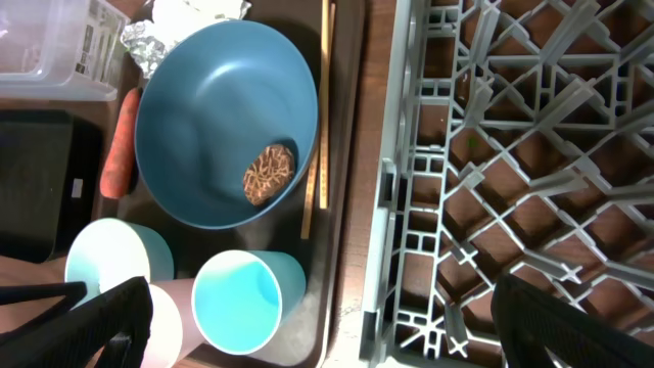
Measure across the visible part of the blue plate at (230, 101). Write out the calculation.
True size ≈ 19.8 cm
Edge pixels: (226, 21), (226, 227)
Size in pixels = 227 − 21 = 206 px
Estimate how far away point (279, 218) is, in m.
0.336
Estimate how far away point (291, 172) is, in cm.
31.7
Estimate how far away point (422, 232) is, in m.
0.279
